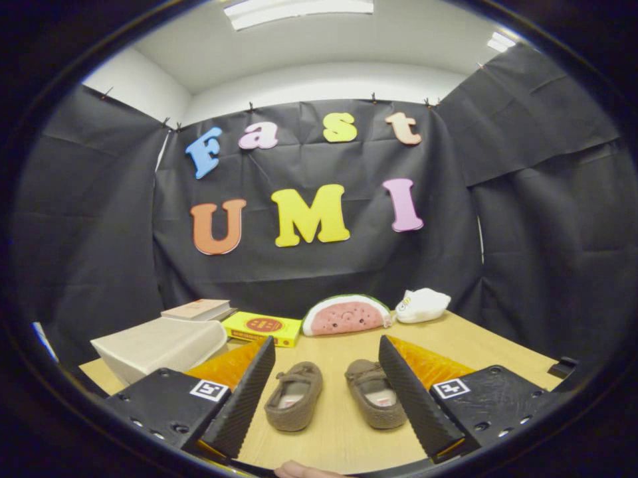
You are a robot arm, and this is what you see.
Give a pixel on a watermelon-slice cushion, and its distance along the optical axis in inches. x=345, y=315, 26 inches
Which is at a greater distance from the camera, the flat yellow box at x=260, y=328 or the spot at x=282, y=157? The spot at x=282, y=157, I'd say.
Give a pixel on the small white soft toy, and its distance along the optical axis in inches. x=421, y=305, 24 inches
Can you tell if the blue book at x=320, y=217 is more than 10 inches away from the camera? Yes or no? There isn't a blue book in this view.
